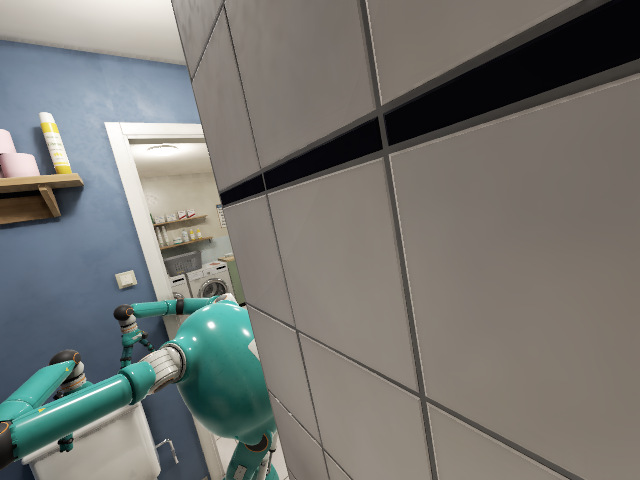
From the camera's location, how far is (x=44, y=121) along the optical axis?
106.7cm

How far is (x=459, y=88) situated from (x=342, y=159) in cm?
9.9

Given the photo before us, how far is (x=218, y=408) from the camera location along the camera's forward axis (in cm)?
87.0

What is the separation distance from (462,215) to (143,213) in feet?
5.131

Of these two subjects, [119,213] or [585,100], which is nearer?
[585,100]

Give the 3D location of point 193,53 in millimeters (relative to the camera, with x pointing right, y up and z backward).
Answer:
(-211, 310, -431)

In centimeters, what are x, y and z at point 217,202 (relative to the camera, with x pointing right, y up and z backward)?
(-188.3, 68.9, -475.5)

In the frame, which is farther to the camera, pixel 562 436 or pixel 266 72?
pixel 266 72

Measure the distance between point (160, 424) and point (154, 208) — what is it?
11.915ft

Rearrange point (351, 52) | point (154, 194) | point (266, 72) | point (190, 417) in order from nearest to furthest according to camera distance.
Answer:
point (351, 52)
point (266, 72)
point (190, 417)
point (154, 194)

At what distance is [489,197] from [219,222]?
503.8 centimetres

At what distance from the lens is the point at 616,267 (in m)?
0.110

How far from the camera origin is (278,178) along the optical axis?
1.021ft

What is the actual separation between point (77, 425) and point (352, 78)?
95.2 centimetres

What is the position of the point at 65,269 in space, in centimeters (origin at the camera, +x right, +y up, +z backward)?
(-116.2, -13.5, -118.2)

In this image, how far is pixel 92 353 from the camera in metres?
1.238

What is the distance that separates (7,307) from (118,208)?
1.873ft

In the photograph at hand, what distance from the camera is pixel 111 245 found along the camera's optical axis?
127.9cm

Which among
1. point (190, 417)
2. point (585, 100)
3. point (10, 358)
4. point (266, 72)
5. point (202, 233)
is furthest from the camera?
point (202, 233)

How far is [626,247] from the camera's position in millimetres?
106

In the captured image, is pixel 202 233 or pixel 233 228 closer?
pixel 233 228

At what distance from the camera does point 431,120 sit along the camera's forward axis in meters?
0.156

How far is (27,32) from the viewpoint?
105.7cm
